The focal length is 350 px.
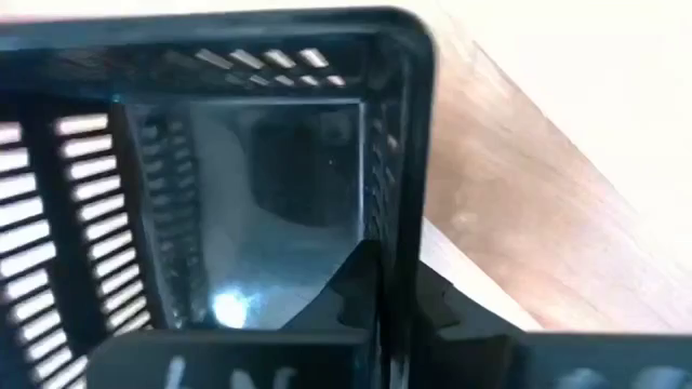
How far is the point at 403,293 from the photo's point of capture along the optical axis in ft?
0.236

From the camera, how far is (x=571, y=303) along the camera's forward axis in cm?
12.2

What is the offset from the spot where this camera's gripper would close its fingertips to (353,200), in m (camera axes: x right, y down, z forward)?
(-0.008, -0.017, 0.013)

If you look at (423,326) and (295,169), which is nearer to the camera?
(423,326)

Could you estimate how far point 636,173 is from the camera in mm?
104

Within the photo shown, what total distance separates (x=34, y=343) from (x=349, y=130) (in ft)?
0.391

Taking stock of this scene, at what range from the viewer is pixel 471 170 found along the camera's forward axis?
111mm

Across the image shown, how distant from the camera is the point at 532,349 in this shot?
35mm

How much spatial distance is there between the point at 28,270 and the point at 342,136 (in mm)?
105

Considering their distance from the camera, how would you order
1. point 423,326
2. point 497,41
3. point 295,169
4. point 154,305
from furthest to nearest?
point 154,305, point 295,169, point 497,41, point 423,326

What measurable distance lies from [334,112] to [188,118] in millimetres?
52

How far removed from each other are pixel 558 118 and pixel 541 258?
0.153 ft

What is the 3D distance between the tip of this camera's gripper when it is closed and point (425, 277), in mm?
33

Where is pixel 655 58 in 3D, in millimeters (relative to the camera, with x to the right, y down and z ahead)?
(84, -36, 94)

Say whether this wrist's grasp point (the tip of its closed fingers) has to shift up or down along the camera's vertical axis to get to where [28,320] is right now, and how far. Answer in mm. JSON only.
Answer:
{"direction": "down", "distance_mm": 20}

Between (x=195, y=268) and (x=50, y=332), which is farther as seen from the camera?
(x=195, y=268)

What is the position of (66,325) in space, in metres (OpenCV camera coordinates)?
(-0.092, 0.043, 0.115)

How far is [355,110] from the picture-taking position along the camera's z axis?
0.112 m

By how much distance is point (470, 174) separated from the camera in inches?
4.37

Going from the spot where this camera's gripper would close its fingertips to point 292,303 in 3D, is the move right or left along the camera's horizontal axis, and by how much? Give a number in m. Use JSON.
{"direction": "left", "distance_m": 0.031}

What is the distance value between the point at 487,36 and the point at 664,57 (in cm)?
4.7

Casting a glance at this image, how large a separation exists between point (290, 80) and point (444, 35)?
4.5cm

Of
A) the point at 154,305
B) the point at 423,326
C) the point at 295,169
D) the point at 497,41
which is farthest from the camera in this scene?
the point at 154,305

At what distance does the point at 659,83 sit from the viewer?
0.096m

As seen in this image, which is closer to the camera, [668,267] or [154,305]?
[668,267]

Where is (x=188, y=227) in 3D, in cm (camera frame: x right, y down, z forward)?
(-6.1, 1.3, 13.7)

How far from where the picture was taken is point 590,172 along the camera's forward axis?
10.6cm
